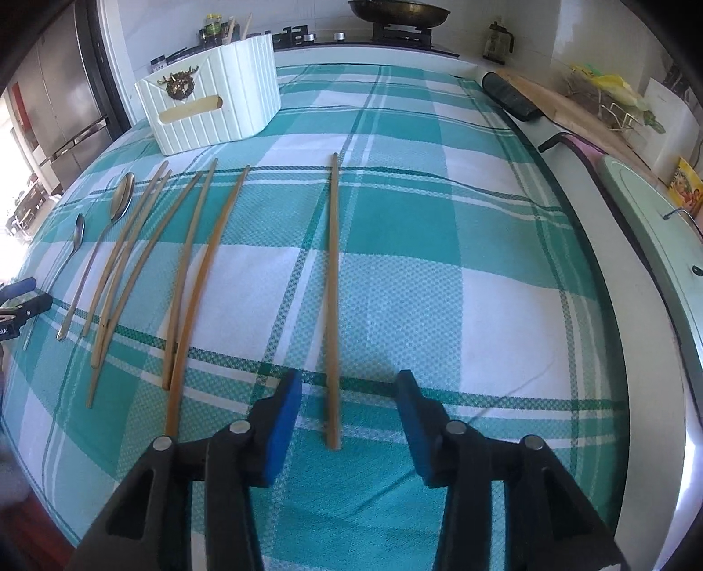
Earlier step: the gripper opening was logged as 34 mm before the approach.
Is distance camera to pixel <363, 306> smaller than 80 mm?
no
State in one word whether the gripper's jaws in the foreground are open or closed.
Open
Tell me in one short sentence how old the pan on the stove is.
I can't tell the pan's age from the photo.
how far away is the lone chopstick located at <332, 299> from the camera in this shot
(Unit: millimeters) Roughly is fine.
151 mm, roughly.
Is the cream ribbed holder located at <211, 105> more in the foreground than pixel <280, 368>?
no
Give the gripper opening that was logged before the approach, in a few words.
34 mm
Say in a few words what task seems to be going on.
Picking up and sorting utensils
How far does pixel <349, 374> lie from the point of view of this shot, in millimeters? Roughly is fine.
About 129 mm.
